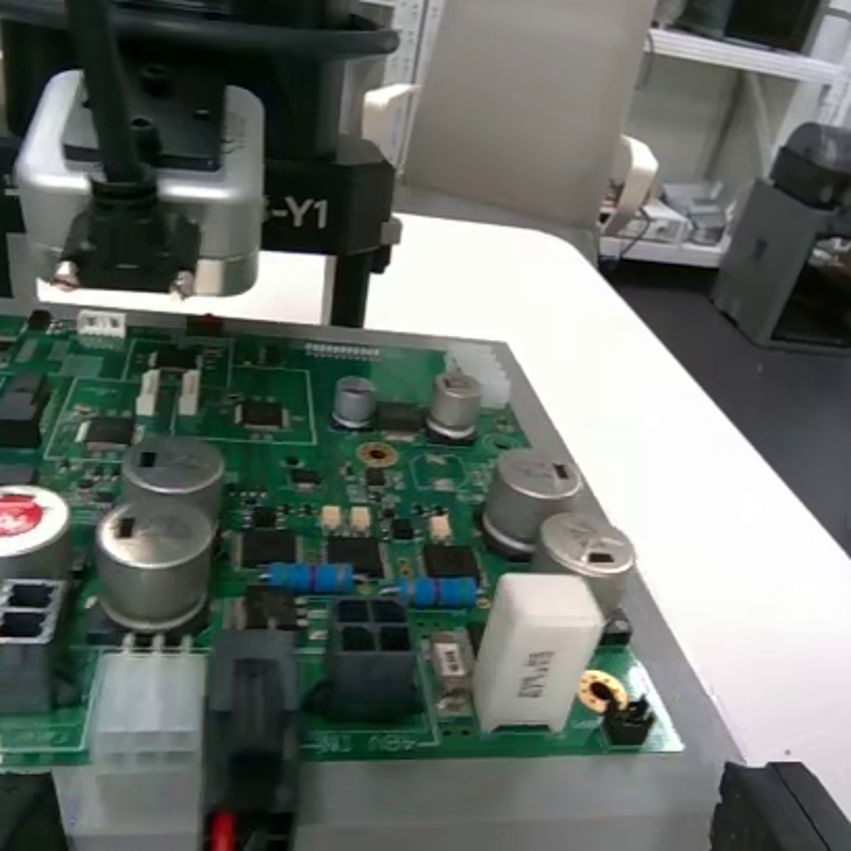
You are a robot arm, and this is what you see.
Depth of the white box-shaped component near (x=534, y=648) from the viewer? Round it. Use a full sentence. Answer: The white box-shaped component near (x=534, y=648) has a depth from the camera of 12 centimeters.
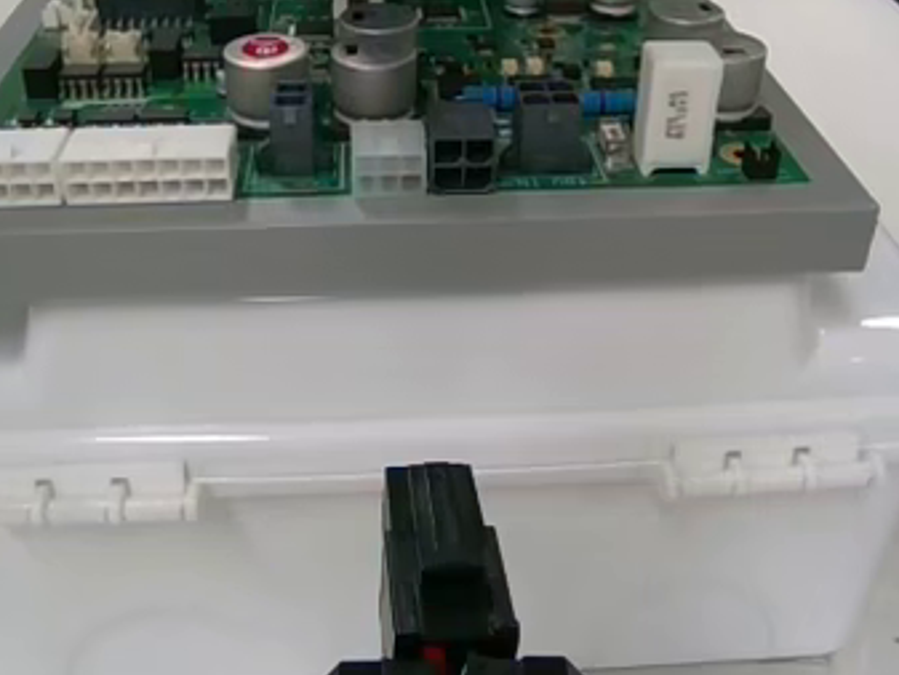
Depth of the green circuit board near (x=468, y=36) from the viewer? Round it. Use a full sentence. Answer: The green circuit board near (x=468, y=36) has a depth from the camera of 27 centimeters.
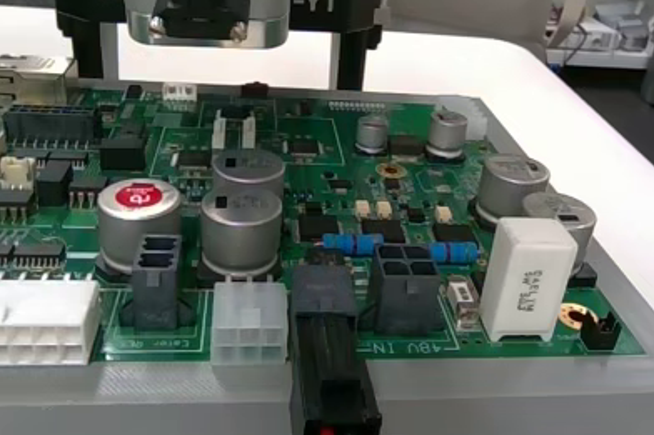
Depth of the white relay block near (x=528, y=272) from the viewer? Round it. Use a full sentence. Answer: The white relay block near (x=528, y=272) has a depth from the camera of 13 centimeters.
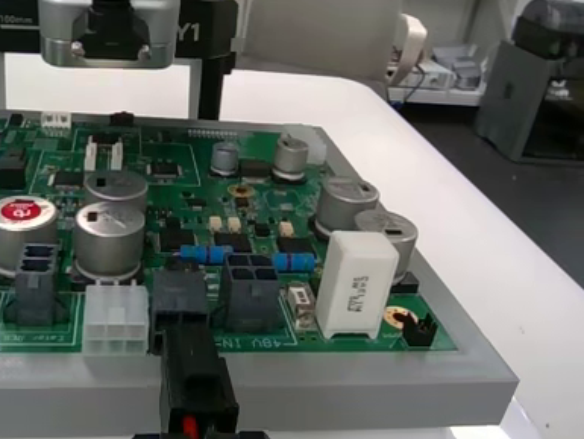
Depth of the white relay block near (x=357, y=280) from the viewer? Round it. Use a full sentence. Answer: The white relay block near (x=357, y=280) has a depth from the camera of 13 centimeters.
